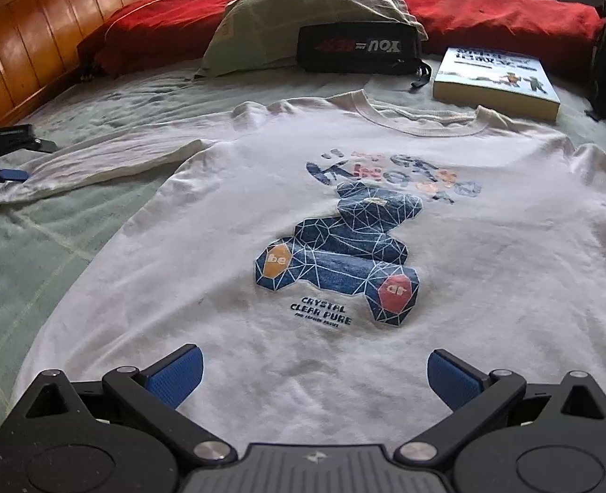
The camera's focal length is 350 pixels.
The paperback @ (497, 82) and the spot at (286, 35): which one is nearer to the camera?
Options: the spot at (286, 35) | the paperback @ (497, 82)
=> the paperback @ (497, 82)
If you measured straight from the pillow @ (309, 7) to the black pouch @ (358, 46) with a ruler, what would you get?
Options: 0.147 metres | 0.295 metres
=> 0.147 metres
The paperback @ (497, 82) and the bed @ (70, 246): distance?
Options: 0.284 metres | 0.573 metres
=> 0.573 metres
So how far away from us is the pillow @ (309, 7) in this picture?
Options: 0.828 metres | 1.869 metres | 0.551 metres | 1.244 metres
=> 0.551 metres
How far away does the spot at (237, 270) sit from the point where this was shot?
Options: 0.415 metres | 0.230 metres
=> 0.230 metres
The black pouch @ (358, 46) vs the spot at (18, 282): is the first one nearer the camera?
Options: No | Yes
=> No
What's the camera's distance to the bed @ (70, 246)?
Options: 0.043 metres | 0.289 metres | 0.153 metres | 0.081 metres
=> 0.289 metres
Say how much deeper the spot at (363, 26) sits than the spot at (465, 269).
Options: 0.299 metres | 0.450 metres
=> 0.299 metres
